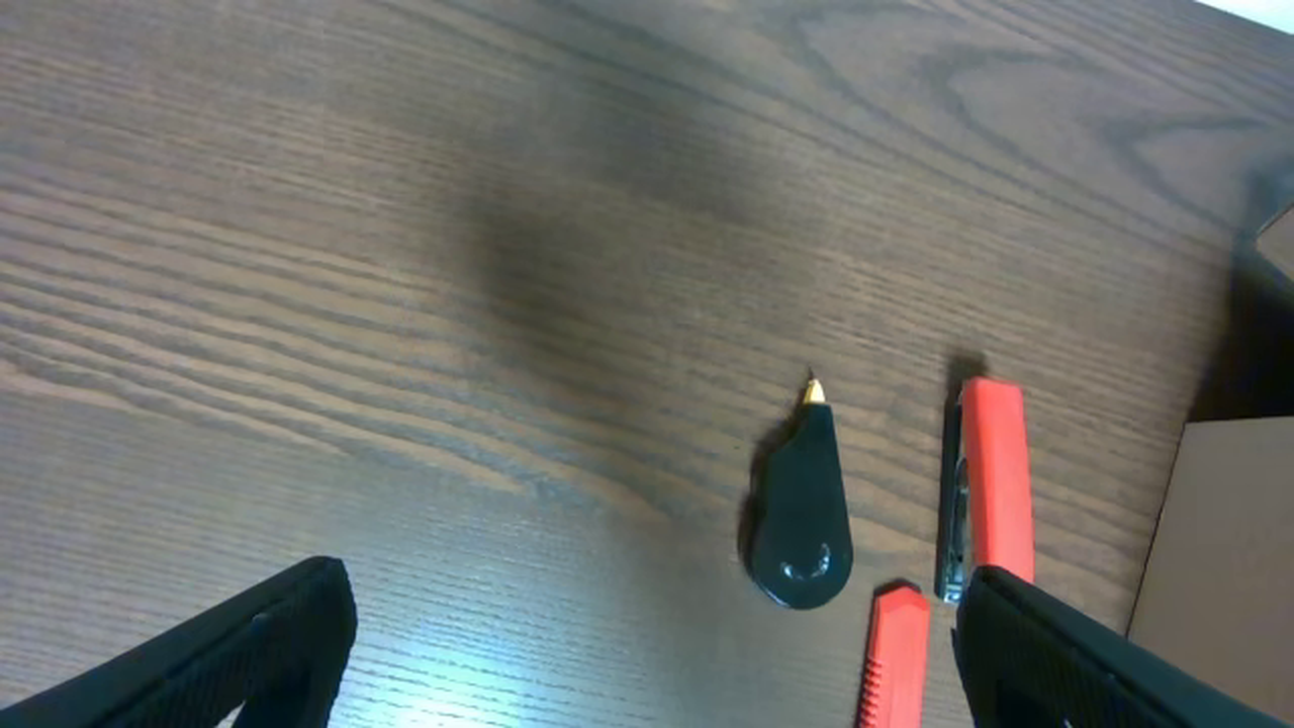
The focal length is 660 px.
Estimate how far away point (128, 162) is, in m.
0.275
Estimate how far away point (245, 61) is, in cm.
29.0
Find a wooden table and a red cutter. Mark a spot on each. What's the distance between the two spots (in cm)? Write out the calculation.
Wooden table: at (405, 241), depth ≈ 28.8 cm
Red cutter: at (894, 664), depth ≈ 28.5 cm
Offset in the image plane ≈ 28.4 cm
Depth offset = 28.8 - 28.5 = 0.3 cm
Distance = sqrt(offset in the image plane^2 + depth offset^2) = sqrt(28.4^2 + 0.3^2) = 28.4 cm
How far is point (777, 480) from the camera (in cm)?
28.3
